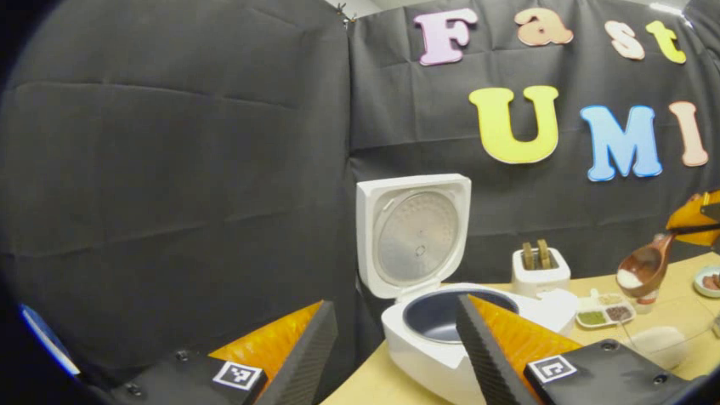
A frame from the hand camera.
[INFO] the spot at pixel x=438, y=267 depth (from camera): 20.9 in
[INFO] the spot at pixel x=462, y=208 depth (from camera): 20.1 in
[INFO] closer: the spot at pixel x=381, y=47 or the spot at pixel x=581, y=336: the spot at pixel x=581, y=336
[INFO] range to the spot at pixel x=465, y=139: 35.9 in
